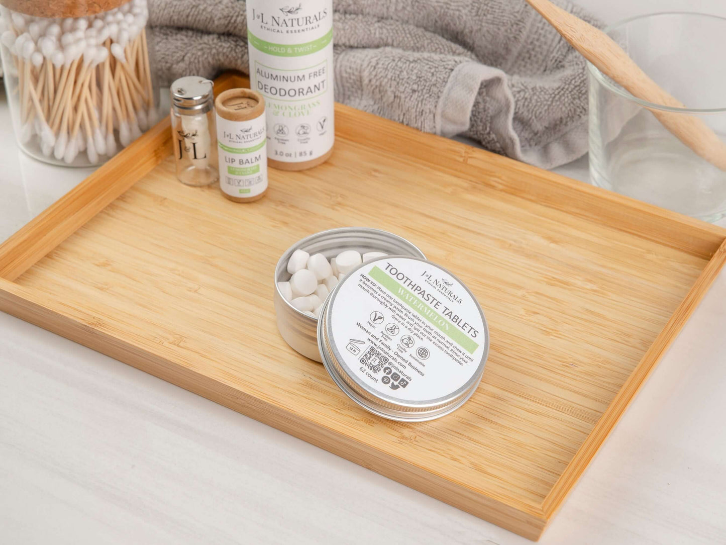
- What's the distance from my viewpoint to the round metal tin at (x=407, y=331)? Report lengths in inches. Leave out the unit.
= 23
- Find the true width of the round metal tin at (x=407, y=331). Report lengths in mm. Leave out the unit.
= 80
